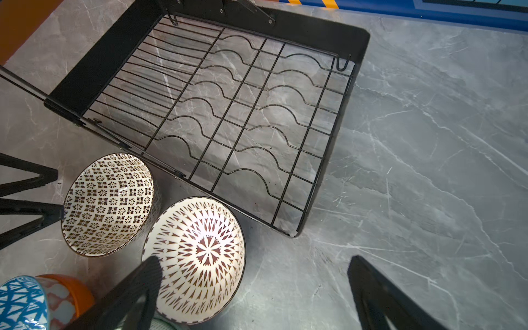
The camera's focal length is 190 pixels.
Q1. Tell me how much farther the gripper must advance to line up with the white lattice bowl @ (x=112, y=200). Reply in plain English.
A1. Around 15.7 cm forward.

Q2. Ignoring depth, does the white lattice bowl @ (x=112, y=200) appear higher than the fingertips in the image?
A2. Yes.

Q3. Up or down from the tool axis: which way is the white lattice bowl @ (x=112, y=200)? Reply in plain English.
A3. The gripper should go down.

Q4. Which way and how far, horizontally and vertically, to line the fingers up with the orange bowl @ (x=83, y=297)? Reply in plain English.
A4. 19.4 cm left and 13.5 cm down, roughly.

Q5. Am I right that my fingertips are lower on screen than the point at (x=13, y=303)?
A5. No.

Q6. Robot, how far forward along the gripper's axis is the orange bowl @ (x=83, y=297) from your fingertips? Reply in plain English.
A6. 6.0 cm forward.

